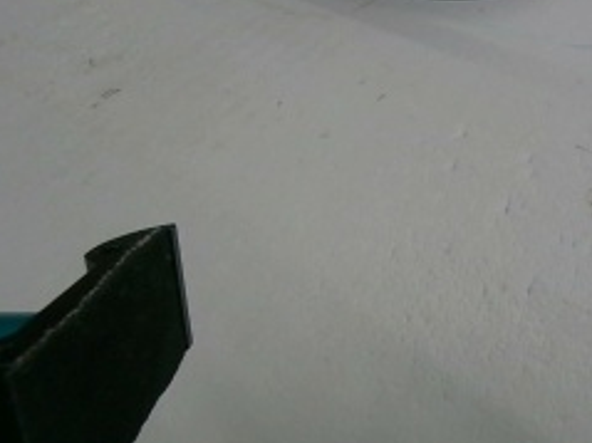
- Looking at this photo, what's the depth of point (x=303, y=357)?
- about 15 cm
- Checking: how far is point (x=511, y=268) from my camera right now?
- about 16 cm
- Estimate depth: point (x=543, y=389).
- about 13 cm
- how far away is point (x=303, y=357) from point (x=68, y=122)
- about 16 cm
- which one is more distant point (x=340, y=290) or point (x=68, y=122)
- point (x=68, y=122)
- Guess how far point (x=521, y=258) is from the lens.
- about 16 cm
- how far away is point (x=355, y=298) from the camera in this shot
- about 16 cm
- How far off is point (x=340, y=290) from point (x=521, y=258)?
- about 6 cm
